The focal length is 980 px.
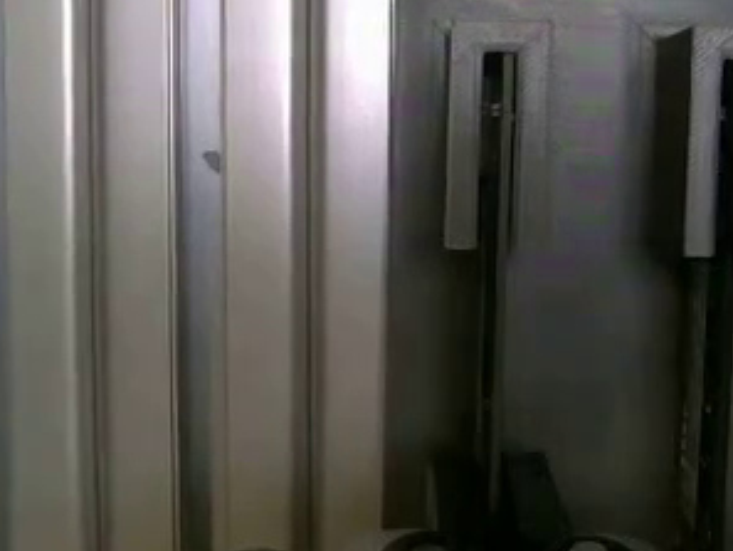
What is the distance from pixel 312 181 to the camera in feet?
0.582

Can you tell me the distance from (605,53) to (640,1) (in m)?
0.011

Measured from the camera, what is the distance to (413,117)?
6.62 inches

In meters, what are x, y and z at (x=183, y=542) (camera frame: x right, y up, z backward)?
(-0.034, -0.050, -0.189)

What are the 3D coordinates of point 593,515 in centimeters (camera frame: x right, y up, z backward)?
(4.0, -4.2, -17.3)

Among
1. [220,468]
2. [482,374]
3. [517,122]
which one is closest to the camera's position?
[517,122]

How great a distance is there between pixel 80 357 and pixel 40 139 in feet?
0.133

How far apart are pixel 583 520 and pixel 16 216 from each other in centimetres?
11.6

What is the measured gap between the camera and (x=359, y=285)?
6.99 inches

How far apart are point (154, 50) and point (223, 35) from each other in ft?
0.042

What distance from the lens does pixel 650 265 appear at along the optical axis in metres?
0.167

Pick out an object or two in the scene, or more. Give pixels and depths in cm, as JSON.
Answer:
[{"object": "ram", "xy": [494, 327], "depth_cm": 16.0}, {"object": "grey holder", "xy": [596, 374], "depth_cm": 17.0}]

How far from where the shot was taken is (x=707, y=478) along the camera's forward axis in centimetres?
16.4

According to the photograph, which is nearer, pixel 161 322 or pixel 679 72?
pixel 679 72

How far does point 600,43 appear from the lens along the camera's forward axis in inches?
6.38

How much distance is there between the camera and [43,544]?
18.8cm

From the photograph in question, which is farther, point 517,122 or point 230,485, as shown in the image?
point 230,485

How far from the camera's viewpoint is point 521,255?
0.552ft
